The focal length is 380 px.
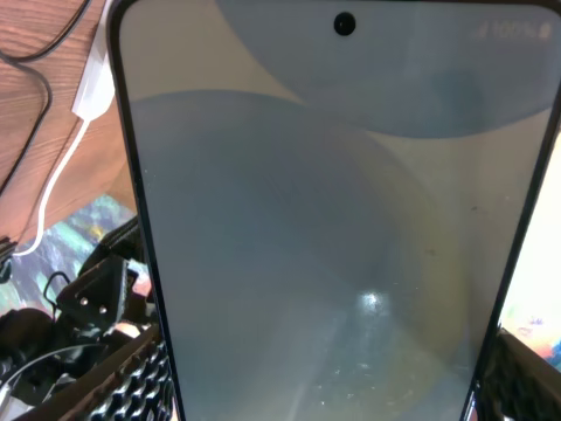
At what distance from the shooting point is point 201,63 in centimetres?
6.2

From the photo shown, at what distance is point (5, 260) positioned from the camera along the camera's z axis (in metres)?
0.64

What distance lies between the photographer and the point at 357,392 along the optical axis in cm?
8.9

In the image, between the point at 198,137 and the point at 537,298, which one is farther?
the point at 537,298

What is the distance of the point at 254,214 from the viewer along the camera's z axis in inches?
2.84

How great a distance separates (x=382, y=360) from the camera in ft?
0.28

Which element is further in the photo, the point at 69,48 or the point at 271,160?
the point at 69,48

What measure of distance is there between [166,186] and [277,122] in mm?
24

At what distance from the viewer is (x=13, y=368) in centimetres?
50.1

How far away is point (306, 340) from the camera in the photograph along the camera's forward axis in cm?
8.4

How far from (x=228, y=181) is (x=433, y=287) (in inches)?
1.78

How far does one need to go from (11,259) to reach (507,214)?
773 millimetres

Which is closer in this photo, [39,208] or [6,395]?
[6,395]

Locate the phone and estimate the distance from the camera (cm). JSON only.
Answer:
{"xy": [345, 211], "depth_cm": 7.0}

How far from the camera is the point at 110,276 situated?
0.42 meters

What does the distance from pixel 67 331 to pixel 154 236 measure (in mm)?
506

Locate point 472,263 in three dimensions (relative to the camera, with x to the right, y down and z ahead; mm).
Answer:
(37, 10, 71)

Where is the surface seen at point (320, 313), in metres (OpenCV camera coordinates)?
(0.009, 0.022, 0.080)
